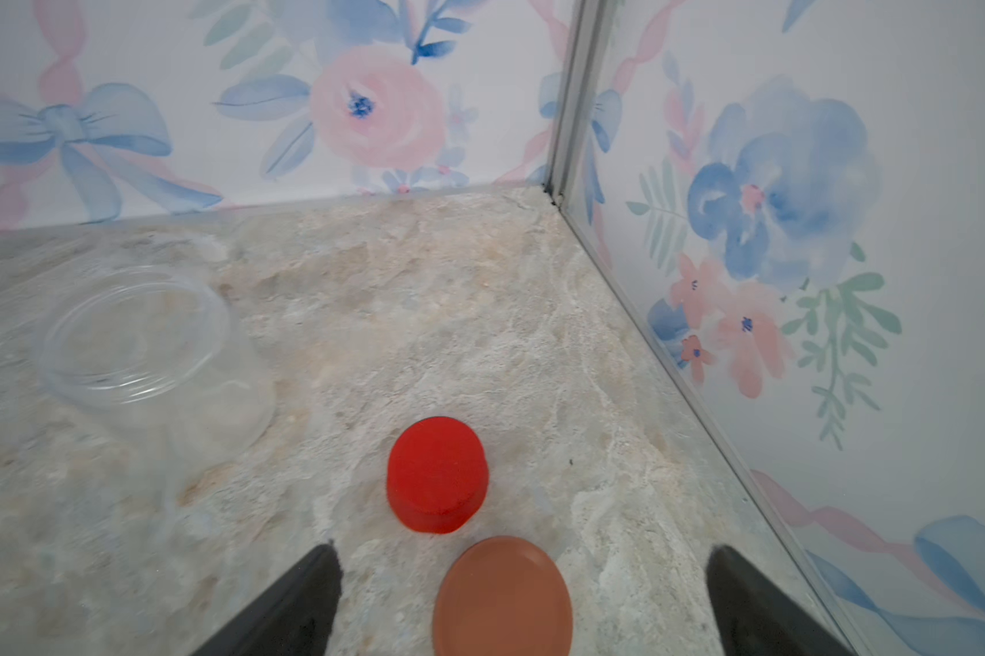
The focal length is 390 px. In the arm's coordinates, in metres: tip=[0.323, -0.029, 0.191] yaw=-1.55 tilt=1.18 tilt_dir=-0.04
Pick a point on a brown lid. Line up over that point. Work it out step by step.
Brown lid: pixel (502, 609)
Spot straight below the gripper: (492, 642)
Offset right in the image ≈ 0.005 m
Offset up in the image ≈ 0.015 m
Image right, in the arm's axes = (cos(yaw), sin(yaw)) = (cos(-1.55), sin(-1.55)) = (0.021, -1.000)
Image up, in the arm's axes = (-sin(yaw), cos(yaw)) = (1.000, 0.021)
Move = offset right × image right + offset up × image up = 0.005 × (0.021, -1.000) + 0.015 × (1.000, 0.021) = (0.015, -0.005) m
Goal = tip + move = (0.323, -0.029) + (0.015, -0.005) = (0.338, -0.034) m
Length of the move = √(0.015² + (-0.005)²) = 0.016 m
Lined up before the move (within 0.02 m)? 0.016 < 0.02, so yes
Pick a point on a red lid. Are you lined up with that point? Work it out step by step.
Red lid: pixel (436, 473)
Spot straight below the gripper: (492, 642)
Offset right in the image ≈ -0.042 m
Offset up in the image ≈ 0.084 m
Image right, in the arm's axes = (cos(yaw), sin(yaw)) = (cos(-1.55), sin(-1.55)) = (0.021, -1.000)
Image up, in the arm's axes = (-sin(yaw), cos(yaw)) = (1.000, 0.021)
Move = offset right × image right + offset up × image up = -0.042 × (0.021, -1.000) + 0.084 × (1.000, 0.021) = (0.083, 0.044) m
Goal = tip + move = (0.323, -0.029) + (0.083, 0.044) = (0.406, 0.015) m
Length of the move = √(0.083² + 0.044²) = 0.094 m
Lined up (within 0.02 m)? 0.094 ≥ 0.02, so no
